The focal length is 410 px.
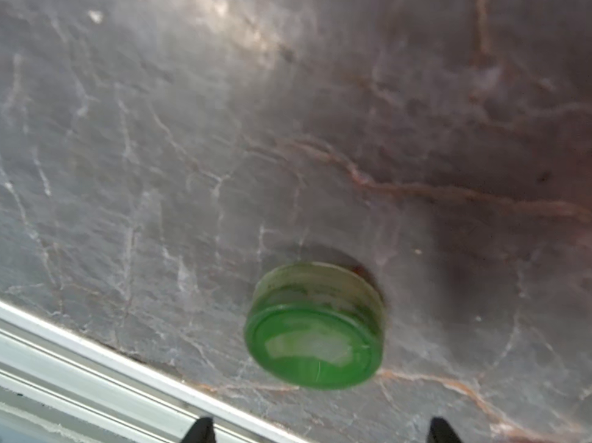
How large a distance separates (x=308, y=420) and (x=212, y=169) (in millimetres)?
96

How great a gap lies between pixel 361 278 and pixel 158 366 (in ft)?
0.261

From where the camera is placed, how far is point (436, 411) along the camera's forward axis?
4.90 inches

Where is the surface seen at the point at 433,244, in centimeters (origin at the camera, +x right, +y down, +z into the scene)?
(2.9, 0.4, 8.5)

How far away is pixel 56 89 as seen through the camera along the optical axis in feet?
0.263

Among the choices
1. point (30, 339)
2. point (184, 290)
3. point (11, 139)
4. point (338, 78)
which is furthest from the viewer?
point (30, 339)

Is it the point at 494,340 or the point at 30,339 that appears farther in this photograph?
the point at 30,339

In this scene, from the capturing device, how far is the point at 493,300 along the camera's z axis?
0.299 feet

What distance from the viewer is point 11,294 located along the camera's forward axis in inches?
5.02

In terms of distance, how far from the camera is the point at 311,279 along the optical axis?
93 millimetres

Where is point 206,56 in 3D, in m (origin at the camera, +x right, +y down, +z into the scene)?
(-0.015, -0.026, 0.070)

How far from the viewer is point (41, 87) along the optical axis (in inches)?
3.18

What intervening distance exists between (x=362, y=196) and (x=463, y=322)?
42 millimetres

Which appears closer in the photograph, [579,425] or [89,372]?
[579,425]

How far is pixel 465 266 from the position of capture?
0.087 metres

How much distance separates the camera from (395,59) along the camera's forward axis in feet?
0.208

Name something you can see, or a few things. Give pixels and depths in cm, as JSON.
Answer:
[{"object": "green lid", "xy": [316, 327], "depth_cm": 9.2}]

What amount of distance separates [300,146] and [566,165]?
0.047 meters
